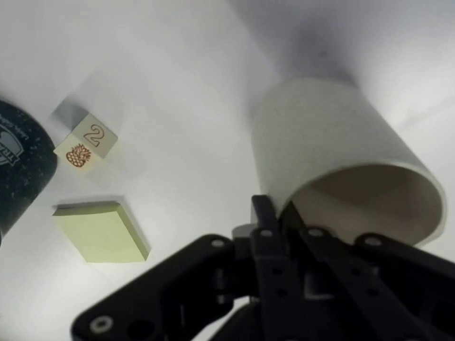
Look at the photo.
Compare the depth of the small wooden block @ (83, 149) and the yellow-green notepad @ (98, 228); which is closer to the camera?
the small wooden block
